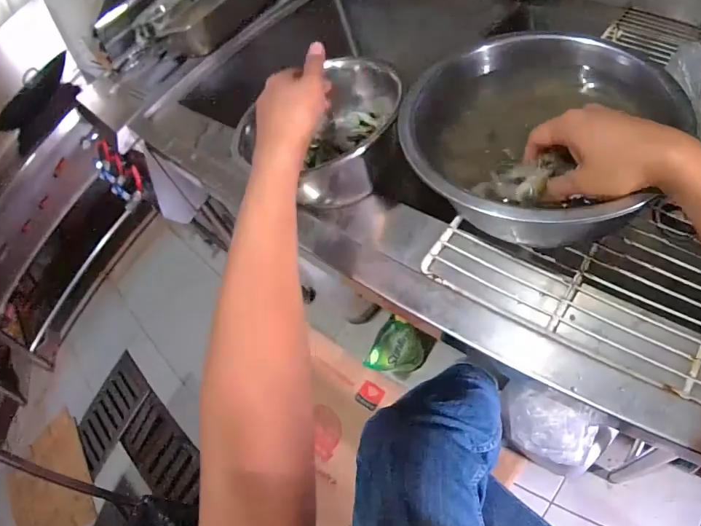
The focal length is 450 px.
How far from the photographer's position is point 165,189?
99.6cm

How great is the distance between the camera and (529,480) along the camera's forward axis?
3.145ft

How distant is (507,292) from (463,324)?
0.055m

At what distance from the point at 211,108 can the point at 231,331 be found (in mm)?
605

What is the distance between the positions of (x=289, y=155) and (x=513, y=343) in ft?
0.821

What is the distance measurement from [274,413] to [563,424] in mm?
249

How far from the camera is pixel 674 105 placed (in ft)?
1.065

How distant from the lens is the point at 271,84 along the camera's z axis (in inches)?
16.53

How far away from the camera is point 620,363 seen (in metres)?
0.315

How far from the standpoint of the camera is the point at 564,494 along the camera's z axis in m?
0.900

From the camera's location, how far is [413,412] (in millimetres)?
516

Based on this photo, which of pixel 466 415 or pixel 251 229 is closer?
pixel 251 229

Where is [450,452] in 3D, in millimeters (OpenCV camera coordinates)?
(103, 218, 475)

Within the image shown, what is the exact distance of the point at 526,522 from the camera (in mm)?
462

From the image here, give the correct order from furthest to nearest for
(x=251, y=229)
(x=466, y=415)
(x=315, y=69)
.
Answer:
(x=466, y=415) → (x=315, y=69) → (x=251, y=229)

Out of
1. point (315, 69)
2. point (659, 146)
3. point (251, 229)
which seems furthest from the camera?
point (315, 69)

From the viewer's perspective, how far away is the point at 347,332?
139.1 centimetres

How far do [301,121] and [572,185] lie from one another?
9.44 inches

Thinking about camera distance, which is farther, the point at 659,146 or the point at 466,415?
the point at 466,415

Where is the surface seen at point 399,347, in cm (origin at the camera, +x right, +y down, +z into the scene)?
(12.1, 21.4, 113.1)

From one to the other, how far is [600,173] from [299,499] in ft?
1.078

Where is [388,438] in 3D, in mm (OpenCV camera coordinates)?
(32, 195, 476)
